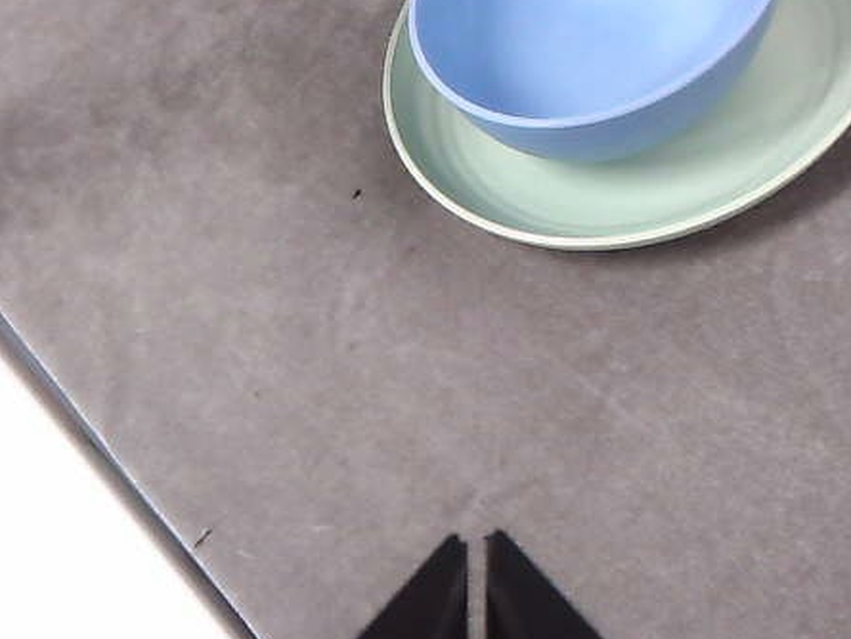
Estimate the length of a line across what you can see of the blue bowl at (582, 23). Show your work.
Real size: about 12.9 cm
Opposite edges: (410, 29), (763, 29)
Size in the image = 763 - 410 = 353 px
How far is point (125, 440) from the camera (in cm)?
36.3
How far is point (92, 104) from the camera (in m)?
0.46
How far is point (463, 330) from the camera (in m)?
0.33
